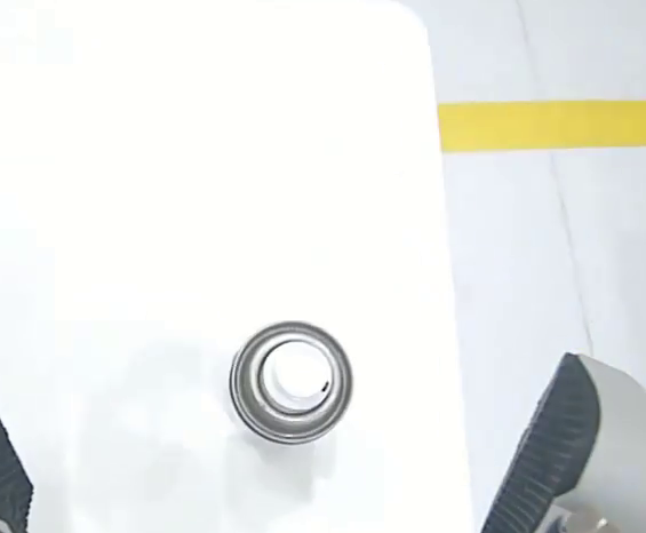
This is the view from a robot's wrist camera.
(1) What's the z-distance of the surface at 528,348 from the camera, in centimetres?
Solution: 92.7 cm from the camera.
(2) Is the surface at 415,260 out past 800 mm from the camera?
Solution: No.
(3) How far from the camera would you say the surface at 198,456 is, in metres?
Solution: Close to 0.267 m.
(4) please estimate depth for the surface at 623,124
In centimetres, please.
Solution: I'd estimate 111.6 cm.
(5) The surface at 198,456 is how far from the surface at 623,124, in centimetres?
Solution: 112.5 cm or so.
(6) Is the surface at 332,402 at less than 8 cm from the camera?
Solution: No.
